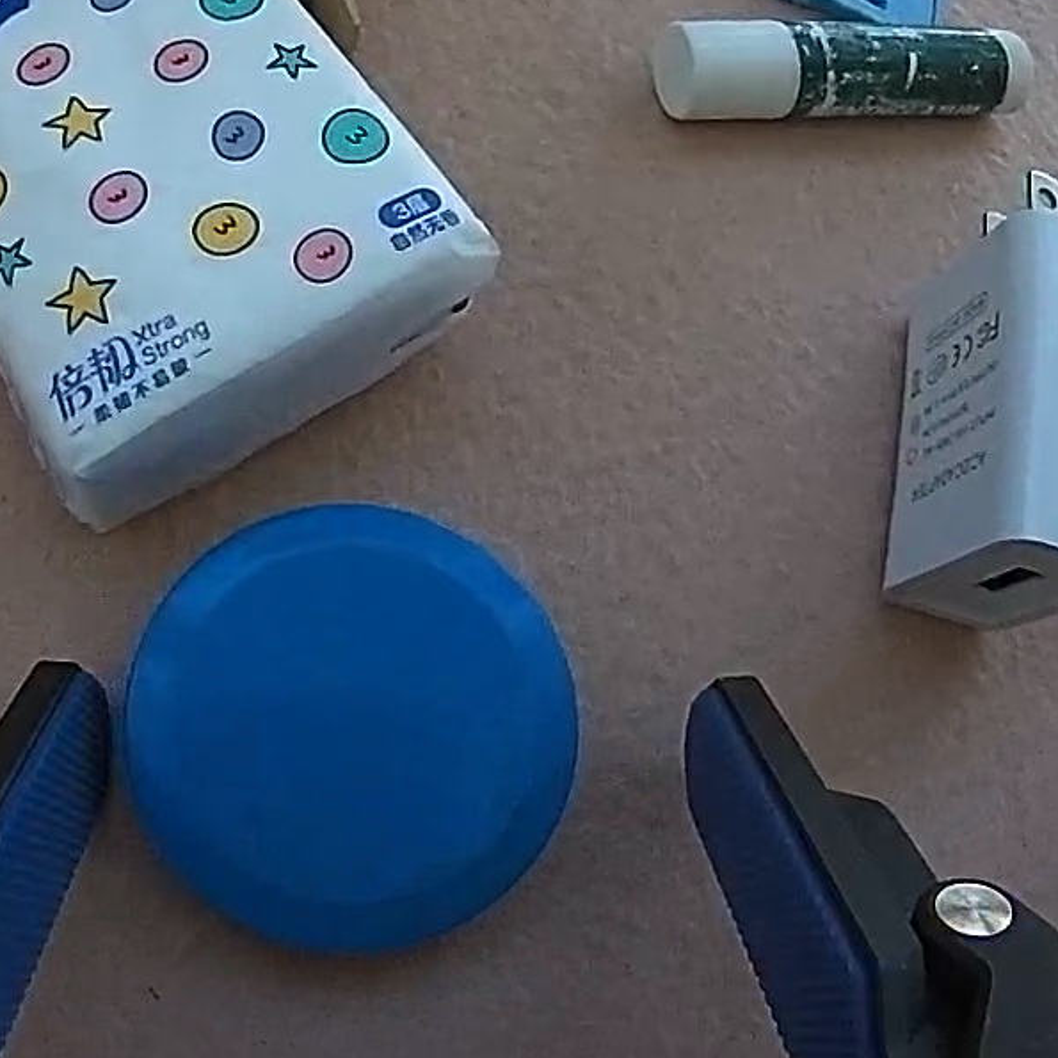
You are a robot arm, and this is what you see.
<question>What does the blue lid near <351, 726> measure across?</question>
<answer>4.9 centimeters</answer>
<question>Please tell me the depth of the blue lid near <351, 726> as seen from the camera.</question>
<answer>11.2 centimeters</answer>
